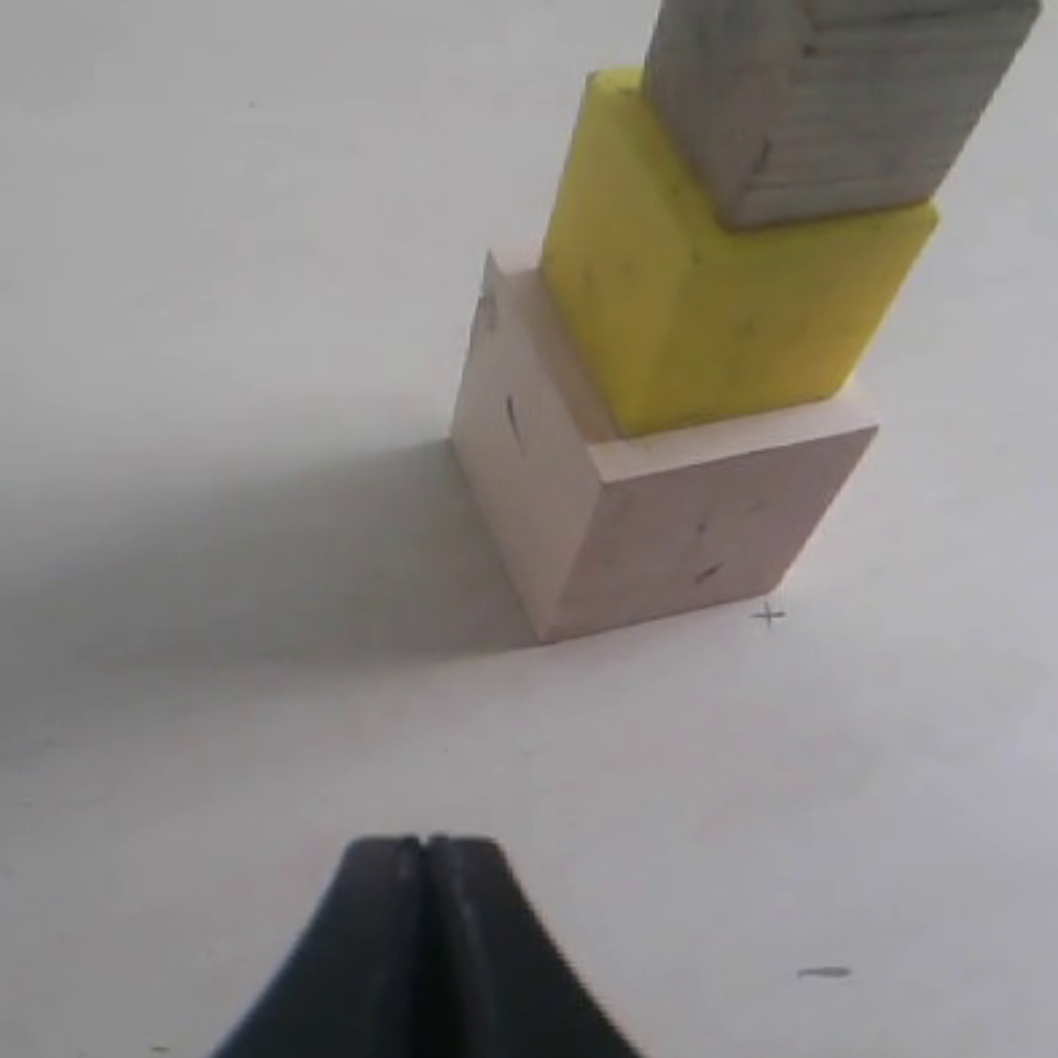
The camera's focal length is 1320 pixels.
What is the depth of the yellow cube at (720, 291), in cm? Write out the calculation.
True size: about 8.1 cm
Edges: (554, 216), (860, 355)
Apparent size = sqrt((860 - 554)^2 + (355 - 216)^2) = 336 px
Distance = focal length * true size / apparent size = 1320 * 8.1 / 336 = 31.8 cm
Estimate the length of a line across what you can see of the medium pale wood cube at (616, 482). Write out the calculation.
True size: about 10.7 cm
Edges: (454, 418), (796, 554)
Apparent size = sqrt((796 - 454)^2 + (554 - 418)^2) = 368 px
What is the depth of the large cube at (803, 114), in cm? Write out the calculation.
True size: about 6.3 cm
Edges: (661, 114), (981, 114)
Apparent size = 981 - 661 = 320 px
Distance = focal length * true size / apparent size = 1320 * 6.3 / 320 = 26.0 cm
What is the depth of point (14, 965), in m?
0.31
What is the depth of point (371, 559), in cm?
38.7
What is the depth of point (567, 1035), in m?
0.08
